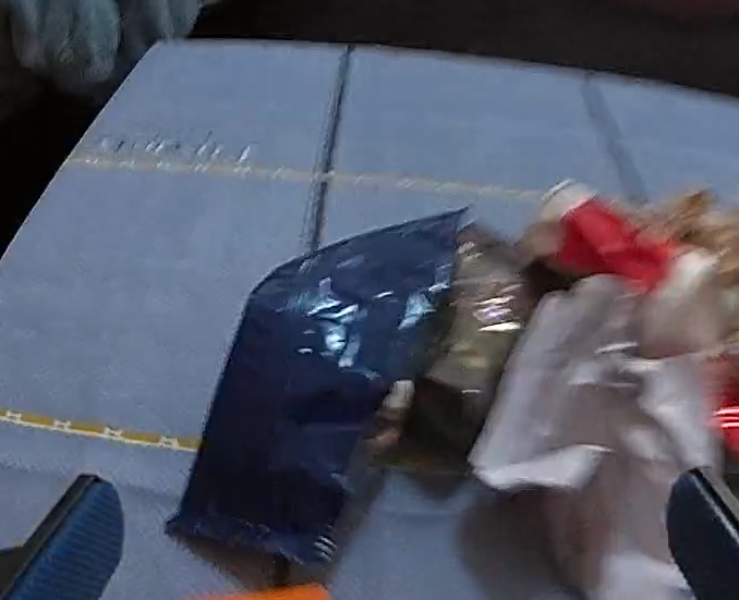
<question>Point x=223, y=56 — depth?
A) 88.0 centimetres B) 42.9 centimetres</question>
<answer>B)</answer>
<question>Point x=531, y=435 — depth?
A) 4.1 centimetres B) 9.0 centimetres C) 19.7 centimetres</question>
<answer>C)</answer>
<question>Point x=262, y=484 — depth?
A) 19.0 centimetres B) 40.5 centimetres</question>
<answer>A)</answer>
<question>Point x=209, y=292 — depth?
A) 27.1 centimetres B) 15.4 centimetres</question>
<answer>A)</answer>
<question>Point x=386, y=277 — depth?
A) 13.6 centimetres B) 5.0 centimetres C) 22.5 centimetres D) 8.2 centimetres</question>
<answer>C)</answer>
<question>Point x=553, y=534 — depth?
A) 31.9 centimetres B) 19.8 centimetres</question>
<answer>B)</answer>
